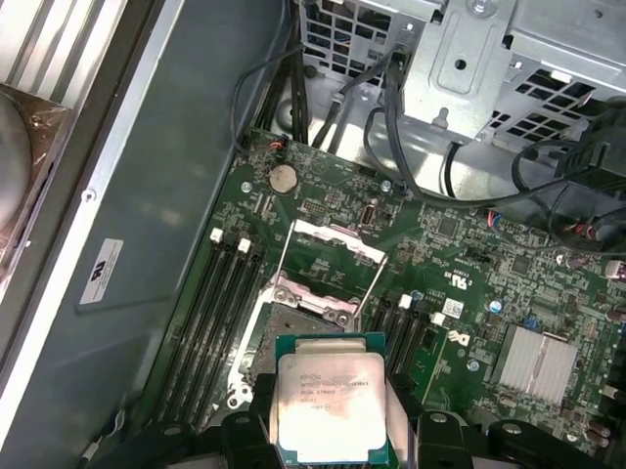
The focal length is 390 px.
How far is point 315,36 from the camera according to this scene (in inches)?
10.13

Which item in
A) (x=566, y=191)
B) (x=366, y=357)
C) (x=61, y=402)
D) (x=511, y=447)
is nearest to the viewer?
(x=511, y=447)

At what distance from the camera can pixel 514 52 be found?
20.4cm

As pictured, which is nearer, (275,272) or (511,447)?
(511,447)

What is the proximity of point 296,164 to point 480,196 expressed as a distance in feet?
0.462

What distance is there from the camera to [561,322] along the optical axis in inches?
10.69

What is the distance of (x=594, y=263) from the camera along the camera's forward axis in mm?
275

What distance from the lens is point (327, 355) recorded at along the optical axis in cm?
15.8

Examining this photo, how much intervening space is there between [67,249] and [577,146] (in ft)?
0.873

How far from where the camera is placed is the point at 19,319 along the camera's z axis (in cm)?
12.9

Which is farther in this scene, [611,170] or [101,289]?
[611,170]

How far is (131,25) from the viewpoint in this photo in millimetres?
136

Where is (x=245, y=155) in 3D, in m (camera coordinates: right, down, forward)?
(-0.046, -0.059, 0.278)

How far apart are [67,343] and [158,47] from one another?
0.125 metres

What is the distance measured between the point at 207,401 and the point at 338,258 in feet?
0.447

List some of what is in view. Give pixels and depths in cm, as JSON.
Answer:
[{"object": "cpu", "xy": [328, 405], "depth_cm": 15.5}]

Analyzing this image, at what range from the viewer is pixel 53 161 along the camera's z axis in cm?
30.8

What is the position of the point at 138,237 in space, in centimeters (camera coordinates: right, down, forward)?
(-8.5, 0.0, 19.2)
